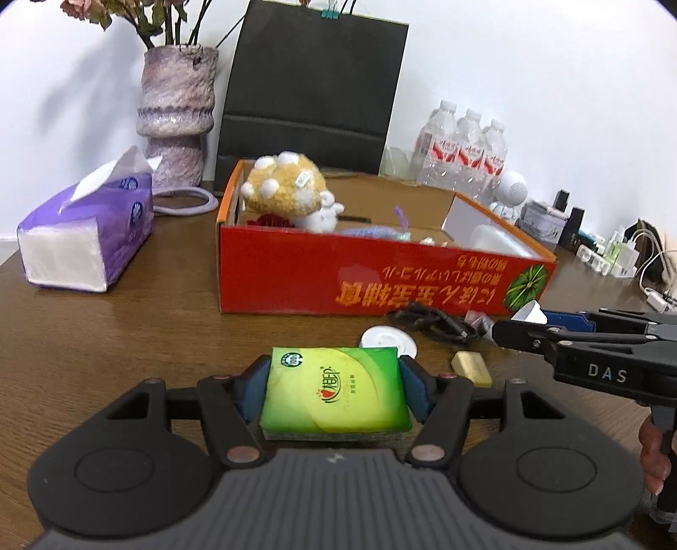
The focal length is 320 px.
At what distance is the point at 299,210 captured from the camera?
270 millimetres

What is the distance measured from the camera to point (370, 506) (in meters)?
0.04

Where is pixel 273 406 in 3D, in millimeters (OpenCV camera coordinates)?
(-27, 51, 126)

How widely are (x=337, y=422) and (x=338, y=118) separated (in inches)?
17.01

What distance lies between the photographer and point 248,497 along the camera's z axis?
46 mm

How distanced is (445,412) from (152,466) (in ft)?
0.24

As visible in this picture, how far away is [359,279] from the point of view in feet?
0.75

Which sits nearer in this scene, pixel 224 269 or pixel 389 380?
pixel 389 380

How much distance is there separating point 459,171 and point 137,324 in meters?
0.59

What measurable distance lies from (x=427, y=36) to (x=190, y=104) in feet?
1.48

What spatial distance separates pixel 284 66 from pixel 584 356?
48.0 centimetres

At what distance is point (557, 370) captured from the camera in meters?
0.13

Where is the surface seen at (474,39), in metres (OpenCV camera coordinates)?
(0.282, -0.499, 0.456)

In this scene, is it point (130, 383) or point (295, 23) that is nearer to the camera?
point (130, 383)

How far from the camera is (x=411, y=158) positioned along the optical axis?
0.58 m

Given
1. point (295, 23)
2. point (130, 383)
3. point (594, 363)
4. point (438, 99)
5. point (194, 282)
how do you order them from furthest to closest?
point (438, 99) → point (295, 23) → point (194, 282) → point (130, 383) → point (594, 363)

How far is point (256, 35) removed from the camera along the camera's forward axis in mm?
342

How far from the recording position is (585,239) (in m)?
0.65

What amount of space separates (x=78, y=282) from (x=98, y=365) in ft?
0.31

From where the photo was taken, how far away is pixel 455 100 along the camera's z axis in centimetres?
53.1

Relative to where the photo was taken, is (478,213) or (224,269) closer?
(224,269)

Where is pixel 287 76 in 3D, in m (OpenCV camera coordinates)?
(-0.072, -0.303, 0.387)

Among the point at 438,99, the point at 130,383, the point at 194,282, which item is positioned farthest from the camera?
the point at 438,99
